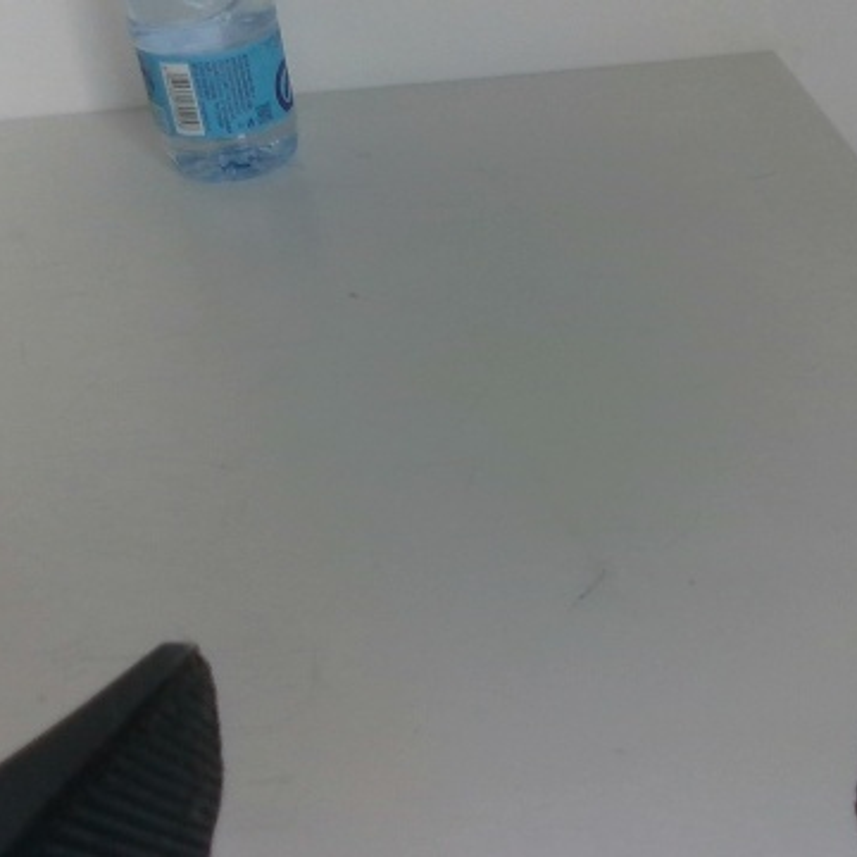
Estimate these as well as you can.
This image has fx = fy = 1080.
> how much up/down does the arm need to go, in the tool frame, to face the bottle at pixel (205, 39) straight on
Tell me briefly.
6.6 cm up in the tool frame.
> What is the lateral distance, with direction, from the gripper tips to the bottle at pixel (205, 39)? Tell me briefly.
Looks like 13.5 cm left.
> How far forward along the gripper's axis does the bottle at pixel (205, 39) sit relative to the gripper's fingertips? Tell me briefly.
Around 41.3 cm forward.
